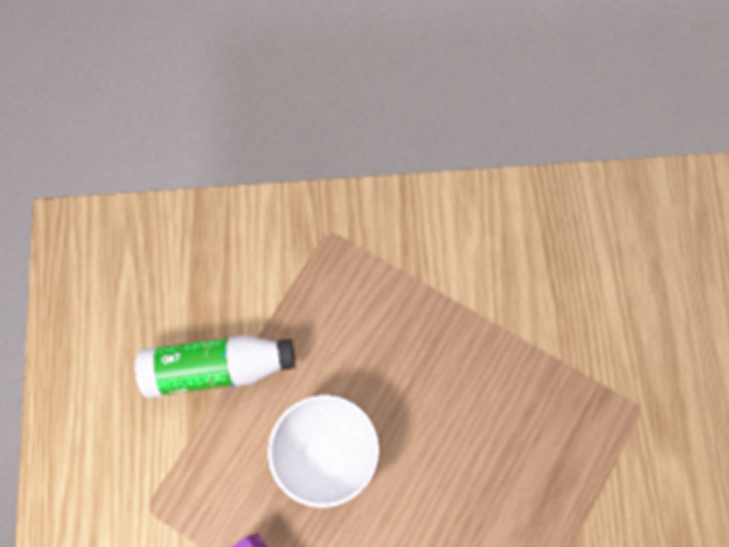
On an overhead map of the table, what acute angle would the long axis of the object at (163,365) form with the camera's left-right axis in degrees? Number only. 7
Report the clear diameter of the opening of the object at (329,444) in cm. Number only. 9.4
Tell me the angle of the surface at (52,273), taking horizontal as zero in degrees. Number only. 0
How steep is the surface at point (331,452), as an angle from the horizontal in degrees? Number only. 0
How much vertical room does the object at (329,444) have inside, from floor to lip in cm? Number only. 4.8
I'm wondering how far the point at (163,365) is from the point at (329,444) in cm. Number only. 17.2
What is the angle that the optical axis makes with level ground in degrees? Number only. 71
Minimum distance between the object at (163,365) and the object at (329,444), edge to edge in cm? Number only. 3.9
